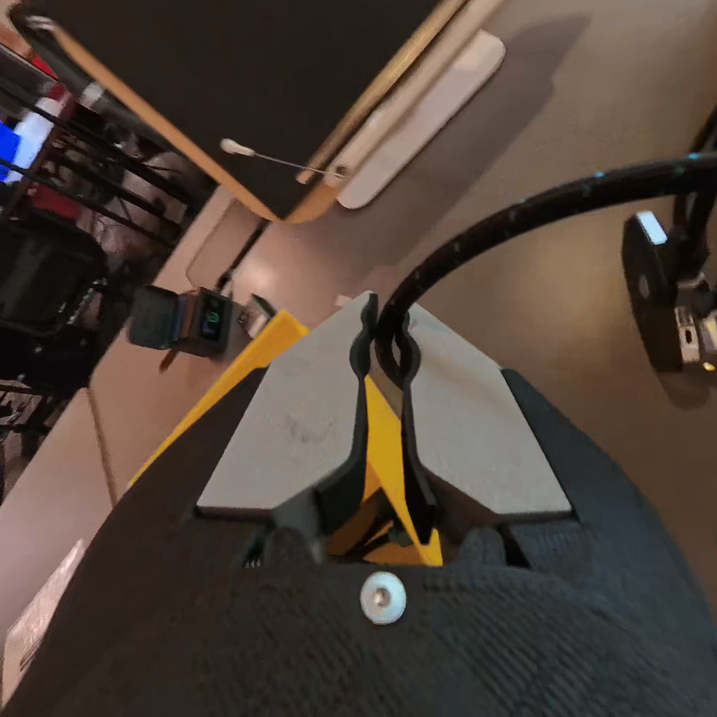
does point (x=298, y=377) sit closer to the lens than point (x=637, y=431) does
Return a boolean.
true
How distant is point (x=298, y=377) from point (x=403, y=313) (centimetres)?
3.7 cm
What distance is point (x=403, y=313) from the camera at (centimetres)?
11.2 cm
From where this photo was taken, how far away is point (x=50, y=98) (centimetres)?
174.1 cm
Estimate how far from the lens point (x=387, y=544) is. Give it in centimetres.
30.5 cm
